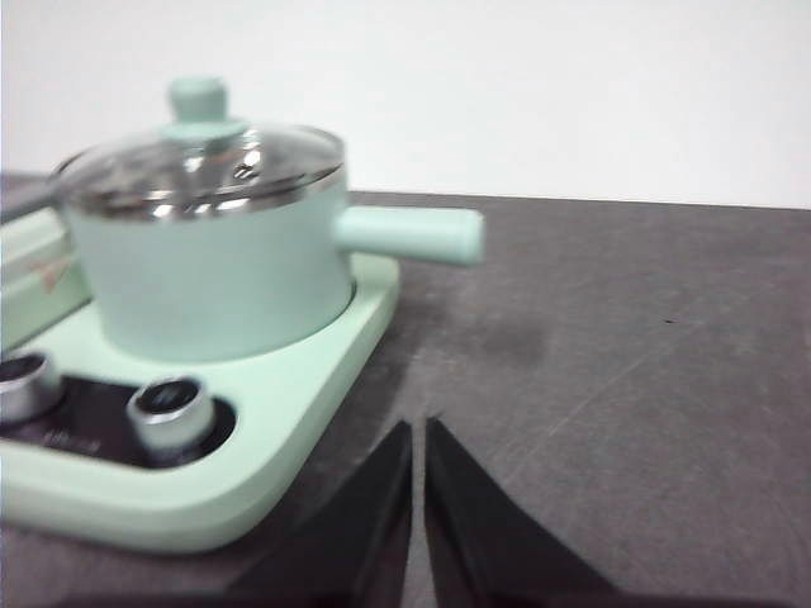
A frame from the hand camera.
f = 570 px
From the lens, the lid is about twenty-nine centimetres away.
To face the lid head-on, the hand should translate eleven centimetres to the left and three centimetres up.
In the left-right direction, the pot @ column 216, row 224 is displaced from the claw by ten centimetres to the left.
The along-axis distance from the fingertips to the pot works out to sixteen centimetres.
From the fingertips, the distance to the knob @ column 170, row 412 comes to sixteen centimetres.
